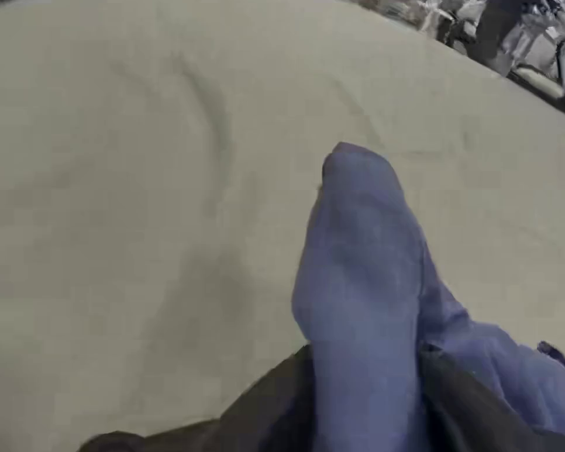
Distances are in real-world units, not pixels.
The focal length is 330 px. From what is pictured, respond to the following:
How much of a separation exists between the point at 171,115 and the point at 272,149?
4.02 inches

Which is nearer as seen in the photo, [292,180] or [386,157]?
[292,180]

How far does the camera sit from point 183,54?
37.9 centimetres

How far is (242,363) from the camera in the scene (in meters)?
0.17

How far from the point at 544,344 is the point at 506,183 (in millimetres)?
228

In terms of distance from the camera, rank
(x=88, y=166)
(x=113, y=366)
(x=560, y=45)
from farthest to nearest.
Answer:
(x=560, y=45) > (x=88, y=166) > (x=113, y=366)

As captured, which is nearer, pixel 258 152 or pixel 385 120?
pixel 258 152

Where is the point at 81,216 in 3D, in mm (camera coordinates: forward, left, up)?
(203, 136, 3)

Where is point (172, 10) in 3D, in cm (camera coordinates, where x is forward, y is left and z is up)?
(48.8, 21.5, 35.9)

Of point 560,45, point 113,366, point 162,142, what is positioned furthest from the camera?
point 560,45

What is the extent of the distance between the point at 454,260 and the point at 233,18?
20.89 inches

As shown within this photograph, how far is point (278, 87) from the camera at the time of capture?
1.210 ft

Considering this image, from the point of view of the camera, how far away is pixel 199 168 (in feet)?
0.84

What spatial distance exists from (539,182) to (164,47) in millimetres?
554

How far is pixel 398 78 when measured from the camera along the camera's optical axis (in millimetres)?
494

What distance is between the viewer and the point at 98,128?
25.9 centimetres

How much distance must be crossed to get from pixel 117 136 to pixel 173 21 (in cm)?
31.0

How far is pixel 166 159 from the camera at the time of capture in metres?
0.25

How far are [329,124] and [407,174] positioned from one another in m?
0.10

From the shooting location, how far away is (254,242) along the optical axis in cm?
22.2

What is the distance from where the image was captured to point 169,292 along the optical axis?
186 mm

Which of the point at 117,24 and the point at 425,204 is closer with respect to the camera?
the point at 425,204

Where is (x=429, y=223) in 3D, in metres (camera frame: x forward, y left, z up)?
(0.266, -0.125, 0.001)
